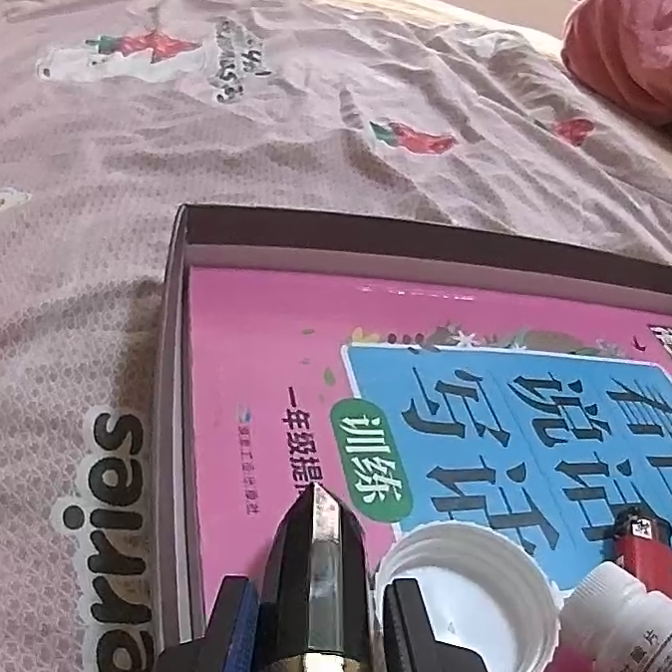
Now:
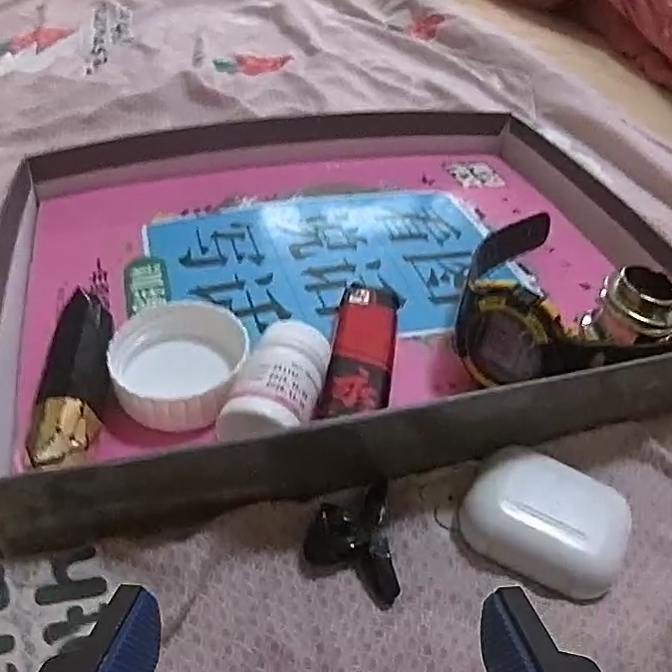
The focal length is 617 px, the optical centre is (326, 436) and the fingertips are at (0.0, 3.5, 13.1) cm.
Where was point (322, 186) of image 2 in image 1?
[541, 335]
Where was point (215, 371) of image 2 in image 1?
[499, 629]
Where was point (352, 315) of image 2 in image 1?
[638, 552]
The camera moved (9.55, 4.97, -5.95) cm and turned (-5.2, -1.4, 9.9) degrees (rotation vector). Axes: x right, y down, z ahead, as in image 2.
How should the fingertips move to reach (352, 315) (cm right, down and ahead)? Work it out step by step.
Same point in image 1: (638, 552)
Lens distortion: too large to triangulate
Depth ≈ 22.9 cm
Right of the camera = (x − centre x) × depth / focal length = (352 − 326) × 22.9 / 617 = 1.0 cm
Down from the camera = (y − centre y) × depth / focal length = (315 − 436) × 22.9 / 617 = -4.5 cm
From the fingertips = (right, down, depth) − fingertips = (1.0, -4.5, 22.9) − (0.0, 3.5, 13.1) = (1.0, -8.0, 9.8) cm
Would the fingertips close on that exact spot? no
